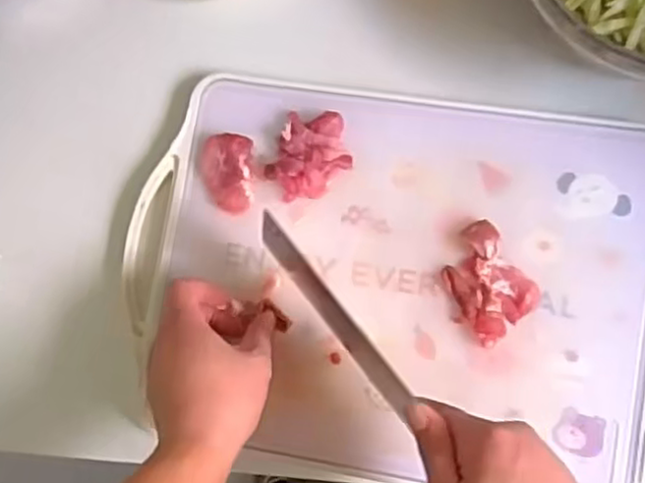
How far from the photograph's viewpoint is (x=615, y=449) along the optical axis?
0.538 meters

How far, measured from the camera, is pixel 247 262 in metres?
0.583

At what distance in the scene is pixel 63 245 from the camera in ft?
2.256

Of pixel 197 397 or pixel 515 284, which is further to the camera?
pixel 515 284

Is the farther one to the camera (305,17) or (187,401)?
(305,17)

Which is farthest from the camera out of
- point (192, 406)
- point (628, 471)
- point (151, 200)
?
point (151, 200)

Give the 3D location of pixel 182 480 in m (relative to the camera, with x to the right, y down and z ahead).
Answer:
(-0.085, 0.144, 0.412)

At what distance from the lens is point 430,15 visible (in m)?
0.695

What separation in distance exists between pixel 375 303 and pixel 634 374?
206 mm

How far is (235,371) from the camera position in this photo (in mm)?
473

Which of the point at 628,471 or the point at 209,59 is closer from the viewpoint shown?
the point at 628,471

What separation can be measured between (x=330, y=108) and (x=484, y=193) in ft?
0.483

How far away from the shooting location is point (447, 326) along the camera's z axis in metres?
0.559

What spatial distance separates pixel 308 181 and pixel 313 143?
0.101ft

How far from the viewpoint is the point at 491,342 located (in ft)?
1.792

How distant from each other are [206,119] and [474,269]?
0.851 ft

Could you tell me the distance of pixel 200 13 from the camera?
0.688m

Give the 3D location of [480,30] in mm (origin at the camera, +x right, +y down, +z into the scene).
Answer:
(156, -209, 694)

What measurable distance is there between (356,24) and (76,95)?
291 mm

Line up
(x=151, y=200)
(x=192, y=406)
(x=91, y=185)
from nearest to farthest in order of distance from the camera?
(x=192, y=406)
(x=151, y=200)
(x=91, y=185)

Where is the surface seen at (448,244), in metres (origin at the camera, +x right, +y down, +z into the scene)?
(0.102, 0.003, 0.564)

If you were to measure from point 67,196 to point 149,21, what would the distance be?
0.635 feet

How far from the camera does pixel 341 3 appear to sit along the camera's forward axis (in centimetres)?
69.9
